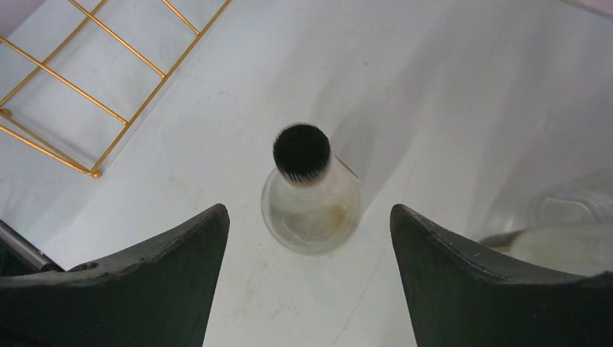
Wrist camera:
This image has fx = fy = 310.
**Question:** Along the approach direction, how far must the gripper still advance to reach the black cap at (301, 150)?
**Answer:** 0.024 meters more.

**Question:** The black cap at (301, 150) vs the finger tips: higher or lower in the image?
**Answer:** The black cap at (301, 150) is higher in the image.

